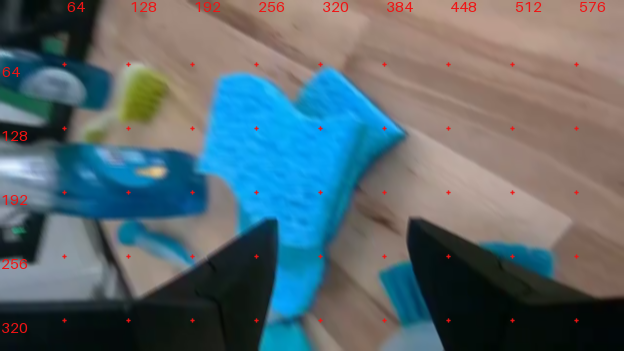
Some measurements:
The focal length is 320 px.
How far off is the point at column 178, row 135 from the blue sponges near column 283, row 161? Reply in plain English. Around 0.211 m.
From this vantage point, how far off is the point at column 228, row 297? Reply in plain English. About 0.062 m from the camera.
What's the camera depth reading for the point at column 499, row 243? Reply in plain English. Roughly 0.142 m.
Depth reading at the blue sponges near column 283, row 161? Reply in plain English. About 0.158 m.
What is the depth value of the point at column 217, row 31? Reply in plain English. Roughly 0.293 m.
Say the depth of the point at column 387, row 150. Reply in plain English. The depth is 0.179 m.
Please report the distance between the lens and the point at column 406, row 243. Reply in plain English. About 0.170 m from the camera.
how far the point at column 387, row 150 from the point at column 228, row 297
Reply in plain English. ~0.136 m
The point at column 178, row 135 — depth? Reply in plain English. It's about 0.324 m away.
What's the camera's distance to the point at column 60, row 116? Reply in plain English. Estimated at 0.554 m.
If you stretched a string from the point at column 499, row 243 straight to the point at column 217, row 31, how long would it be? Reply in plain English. About 0.284 m.
